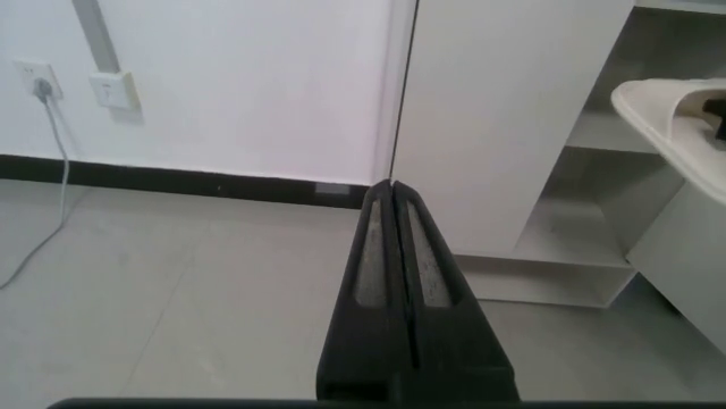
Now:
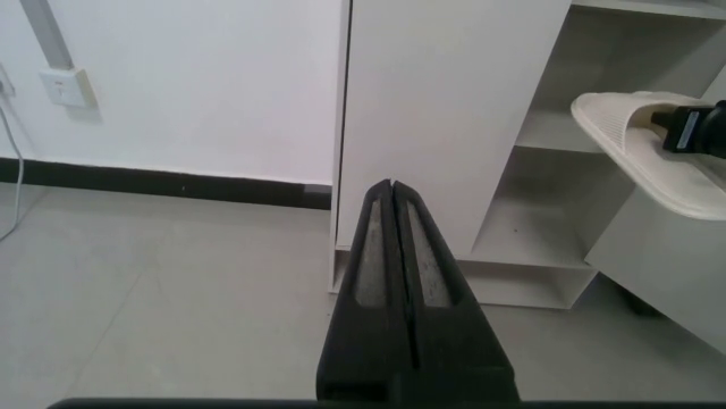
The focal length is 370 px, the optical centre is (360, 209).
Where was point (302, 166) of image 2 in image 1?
[337, 166]
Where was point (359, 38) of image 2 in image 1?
[419, 38]
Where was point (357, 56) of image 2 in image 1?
[416, 56]
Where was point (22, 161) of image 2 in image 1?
[67, 162]
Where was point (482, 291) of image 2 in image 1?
[522, 289]
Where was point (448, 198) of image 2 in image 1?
[494, 196]
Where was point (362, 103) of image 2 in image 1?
[417, 103]
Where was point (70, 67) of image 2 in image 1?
[117, 71]
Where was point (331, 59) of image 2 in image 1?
[372, 60]
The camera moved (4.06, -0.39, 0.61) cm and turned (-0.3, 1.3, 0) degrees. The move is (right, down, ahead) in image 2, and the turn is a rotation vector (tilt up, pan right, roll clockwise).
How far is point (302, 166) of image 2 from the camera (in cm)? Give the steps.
Match in image 1: (337, 166)
Lens distortion: small
With the camera's turn undone = (337, 166) rotated by (0.3, -1.3, 0) degrees = (329, 164)
Disparity in x = 329 - 302 = 27 px
Pixels from centre = 329 - 360 = -31 px
Depth = (focal length * move right - pixels from centre * move ahead) / disparity = (370 * 4.06 - (-31) * 0.61) / 27 = (1502.2 - (-18.91)) / 27 = 1521.11 / 27 = 56.3 cm
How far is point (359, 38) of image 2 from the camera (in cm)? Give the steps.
Match in image 1: (419, 38)
Lens distortion: small
With the camera's turn undone = (419, 38) rotated by (0.3, -1.3, 0) degrees = (411, 36)
Disparity in x = 411 - 359 = 52 px
Pixels from centre = 411 - 360 = 51 px
Depth = (focal length * move right - pixels from centre * move ahead) / disparity = (370 * 4.06 - 51 * 0.61) / 52 = (1502.2 - 31.11) / 52 = 1471.09 / 52 = 28.3 cm
